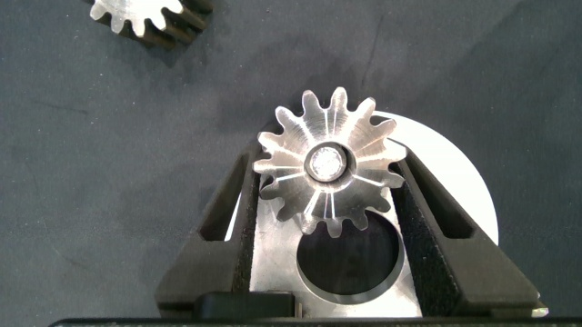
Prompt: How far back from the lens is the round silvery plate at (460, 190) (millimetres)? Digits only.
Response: 123

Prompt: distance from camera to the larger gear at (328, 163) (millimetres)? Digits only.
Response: 101

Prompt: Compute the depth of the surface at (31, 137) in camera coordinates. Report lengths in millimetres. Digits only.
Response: 138

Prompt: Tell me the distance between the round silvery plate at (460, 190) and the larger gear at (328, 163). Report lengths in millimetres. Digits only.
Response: 63

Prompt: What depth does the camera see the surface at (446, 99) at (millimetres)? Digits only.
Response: 130

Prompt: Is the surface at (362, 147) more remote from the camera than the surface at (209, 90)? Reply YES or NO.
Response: NO

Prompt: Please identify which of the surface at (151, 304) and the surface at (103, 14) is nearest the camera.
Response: surface at (103, 14)

